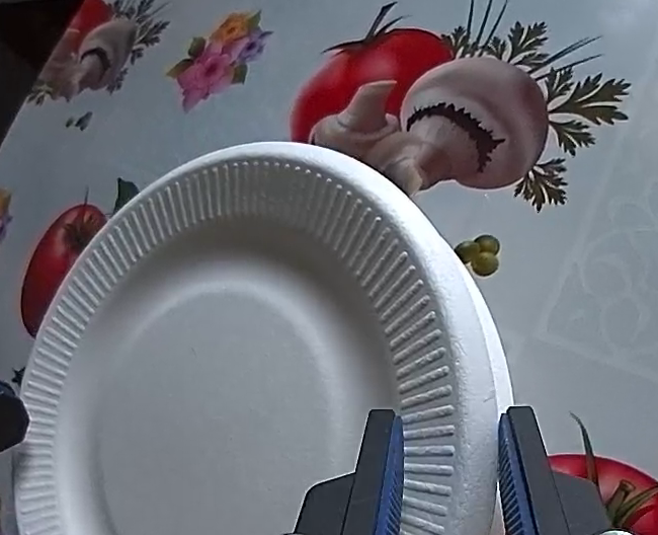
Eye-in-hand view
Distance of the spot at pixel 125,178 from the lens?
27.8cm.

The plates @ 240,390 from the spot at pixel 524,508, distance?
9.7cm.

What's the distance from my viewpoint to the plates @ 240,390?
16.6cm.

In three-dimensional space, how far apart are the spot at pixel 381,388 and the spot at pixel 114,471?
9.8cm.

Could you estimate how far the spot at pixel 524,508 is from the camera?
8.5cm.

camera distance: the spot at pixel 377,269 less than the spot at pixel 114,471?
Yes.

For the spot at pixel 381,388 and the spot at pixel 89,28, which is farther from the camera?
The spot at pixel 89,28.

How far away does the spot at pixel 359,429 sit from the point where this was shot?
14.2cm.

